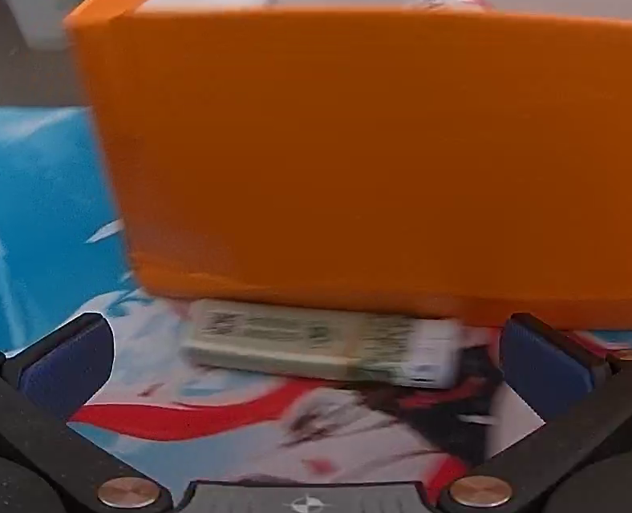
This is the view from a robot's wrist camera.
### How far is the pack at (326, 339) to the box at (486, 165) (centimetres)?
7 cm

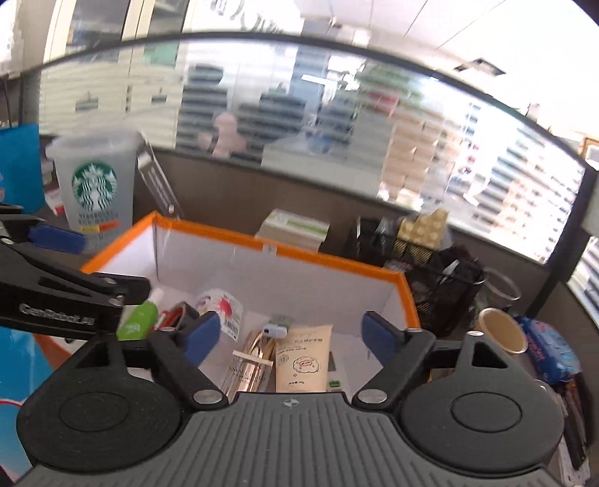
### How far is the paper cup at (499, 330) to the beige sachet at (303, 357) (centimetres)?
25 cm

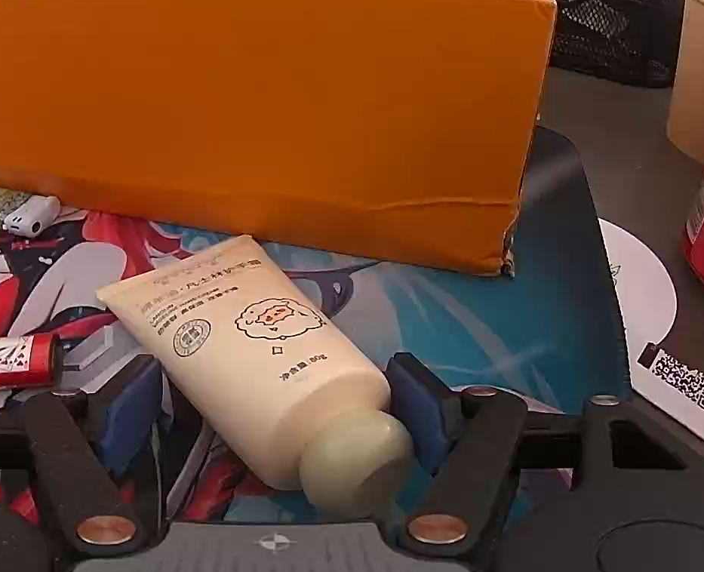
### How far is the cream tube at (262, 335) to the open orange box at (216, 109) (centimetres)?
9 cm

